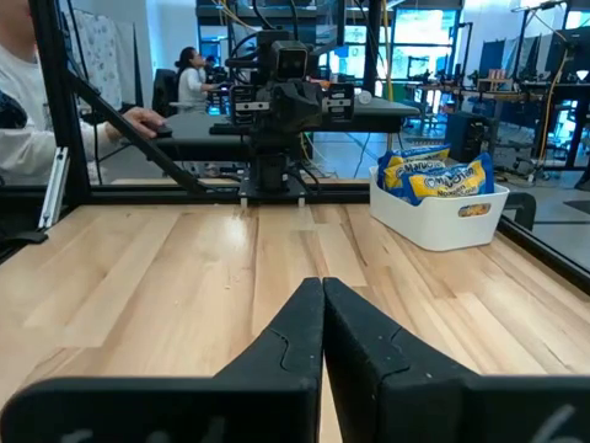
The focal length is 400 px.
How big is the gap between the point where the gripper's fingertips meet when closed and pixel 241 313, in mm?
329

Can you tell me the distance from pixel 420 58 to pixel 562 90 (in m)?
1.518

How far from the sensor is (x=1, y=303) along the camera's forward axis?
427 millimetres

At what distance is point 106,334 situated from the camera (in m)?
0.384

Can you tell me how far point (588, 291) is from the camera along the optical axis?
46.9 centimetres

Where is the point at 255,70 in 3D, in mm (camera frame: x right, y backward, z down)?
(-62, -620, -234)

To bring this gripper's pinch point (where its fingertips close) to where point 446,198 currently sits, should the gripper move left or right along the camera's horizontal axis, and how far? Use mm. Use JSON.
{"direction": "right", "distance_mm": 197}

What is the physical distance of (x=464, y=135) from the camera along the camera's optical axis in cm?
421.5

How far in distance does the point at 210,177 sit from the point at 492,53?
14.857ft

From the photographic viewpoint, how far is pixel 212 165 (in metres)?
1.015

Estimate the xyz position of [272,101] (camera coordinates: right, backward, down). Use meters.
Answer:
(-0.032, -0.552, -0.165)

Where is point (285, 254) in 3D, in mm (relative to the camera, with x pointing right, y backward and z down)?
(-13, -557, 45)

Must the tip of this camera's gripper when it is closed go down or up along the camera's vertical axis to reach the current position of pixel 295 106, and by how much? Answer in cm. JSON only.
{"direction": "up", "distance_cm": 17.1}

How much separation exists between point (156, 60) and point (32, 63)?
163.38 inches

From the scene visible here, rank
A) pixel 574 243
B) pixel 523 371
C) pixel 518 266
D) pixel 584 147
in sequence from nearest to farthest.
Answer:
pixel 523 371 → pixel 518 266 → pixel 574 243 → pixel 584 147

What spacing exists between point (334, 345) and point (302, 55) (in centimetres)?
54.4

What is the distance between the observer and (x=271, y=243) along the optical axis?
1.941ft

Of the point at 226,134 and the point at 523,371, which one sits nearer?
the point at 523,371

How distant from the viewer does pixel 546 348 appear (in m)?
0.378

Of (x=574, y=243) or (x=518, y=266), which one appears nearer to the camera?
(x=518, y=266)

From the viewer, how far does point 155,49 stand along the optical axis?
455.7 centimetres

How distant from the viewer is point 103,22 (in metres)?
4.406

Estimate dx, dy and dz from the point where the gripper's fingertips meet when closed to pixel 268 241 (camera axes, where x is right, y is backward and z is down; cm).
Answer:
(-4.8, -48.7, 1.1)

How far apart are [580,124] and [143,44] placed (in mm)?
4641

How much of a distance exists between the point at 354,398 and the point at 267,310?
0.363m

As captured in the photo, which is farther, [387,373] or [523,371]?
[523,371]

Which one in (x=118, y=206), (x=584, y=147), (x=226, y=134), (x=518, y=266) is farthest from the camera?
(x=584, y=147)
